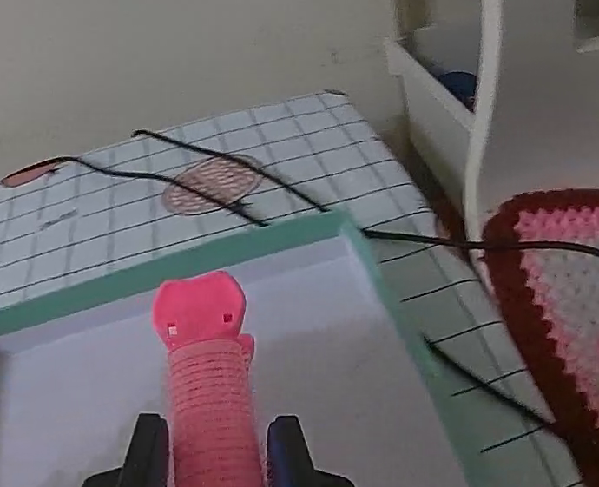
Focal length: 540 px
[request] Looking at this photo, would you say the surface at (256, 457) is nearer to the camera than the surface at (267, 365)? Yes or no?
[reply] yes
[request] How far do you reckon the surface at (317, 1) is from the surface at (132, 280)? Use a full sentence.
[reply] Taking depth into account, the surface at (317, 1) and the surface at (132, 280) are 33.5 cm apart.
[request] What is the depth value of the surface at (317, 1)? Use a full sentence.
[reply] The surface at (317, 1) appears at a camera distance of 46.0 cm.
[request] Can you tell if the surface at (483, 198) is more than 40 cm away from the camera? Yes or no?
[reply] no
